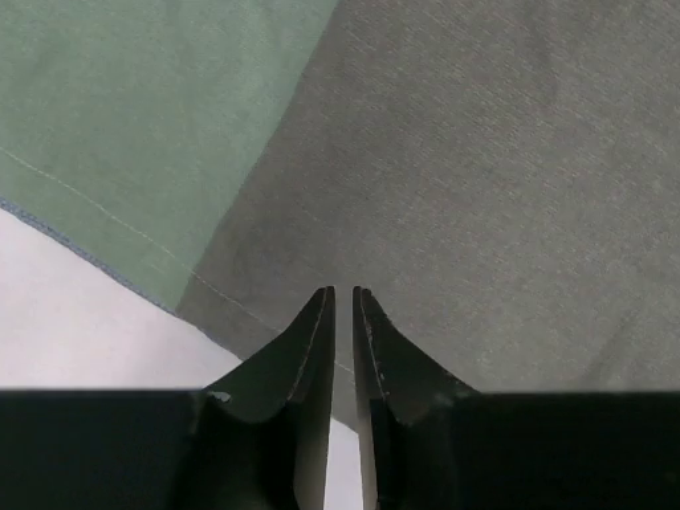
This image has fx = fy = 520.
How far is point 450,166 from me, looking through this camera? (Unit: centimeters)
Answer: Around 17.1 centimeters.
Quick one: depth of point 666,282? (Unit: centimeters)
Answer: Roughly 17.5 centimeters from the viewpoint.
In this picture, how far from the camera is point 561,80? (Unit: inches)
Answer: Approximately 6.1 inches.
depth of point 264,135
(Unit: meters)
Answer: Roughly 0.183 meters from the viewpoint.
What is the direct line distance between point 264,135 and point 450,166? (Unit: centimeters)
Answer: Somewhere around 6.6 centimeters.
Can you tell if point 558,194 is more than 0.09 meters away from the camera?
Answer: yes
